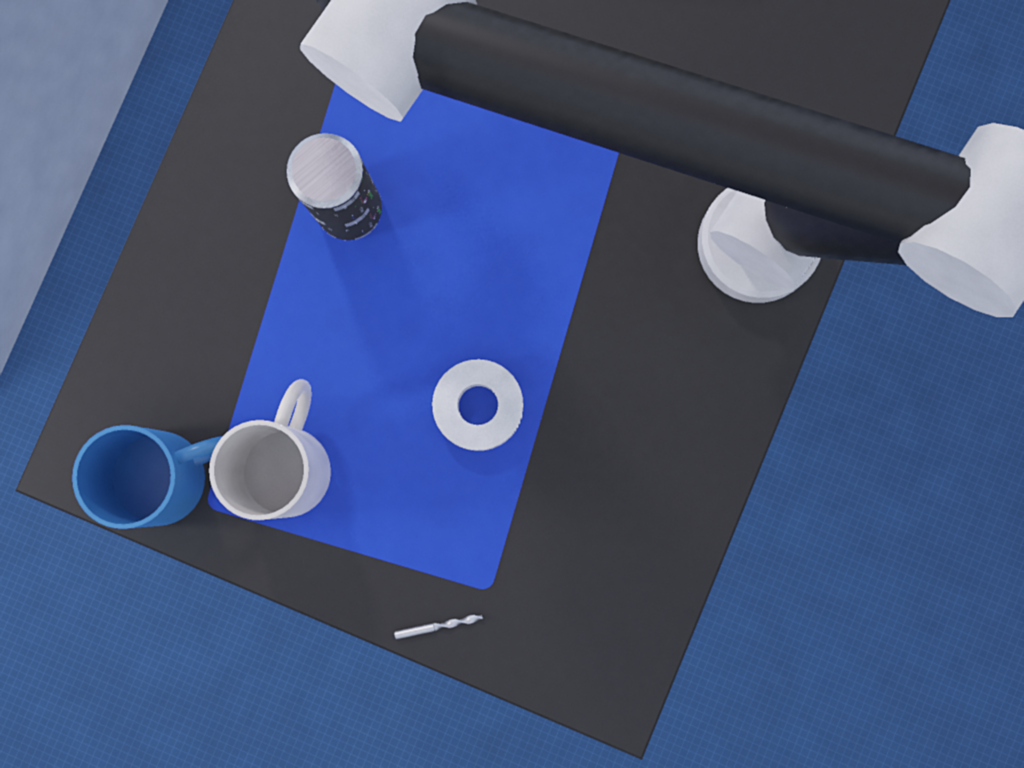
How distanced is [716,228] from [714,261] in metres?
0.092

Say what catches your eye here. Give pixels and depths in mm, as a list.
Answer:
- can (335, 186): 974 mm

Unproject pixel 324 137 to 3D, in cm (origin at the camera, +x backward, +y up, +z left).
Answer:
(-97.8, 17.3, 13.1)

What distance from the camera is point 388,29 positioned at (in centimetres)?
76.3

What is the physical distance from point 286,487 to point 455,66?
43.4 centimetres

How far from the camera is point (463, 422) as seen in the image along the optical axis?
107.5cm

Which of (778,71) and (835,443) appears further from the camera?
(835,443)

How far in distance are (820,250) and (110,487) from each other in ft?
1.858

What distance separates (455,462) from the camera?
1.092m

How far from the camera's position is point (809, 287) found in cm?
109.9

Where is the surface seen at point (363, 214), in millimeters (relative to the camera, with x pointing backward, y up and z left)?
(-1043, 127, 111)

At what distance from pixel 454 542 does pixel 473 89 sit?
0.425m

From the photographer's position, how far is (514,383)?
1.077 metres

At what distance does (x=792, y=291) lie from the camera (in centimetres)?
108.9

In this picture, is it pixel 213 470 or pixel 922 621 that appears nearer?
pixel 213 470

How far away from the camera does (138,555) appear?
1.790 m

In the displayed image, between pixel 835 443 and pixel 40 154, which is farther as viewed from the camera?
pixel 835 443

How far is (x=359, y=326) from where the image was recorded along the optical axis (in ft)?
3.614
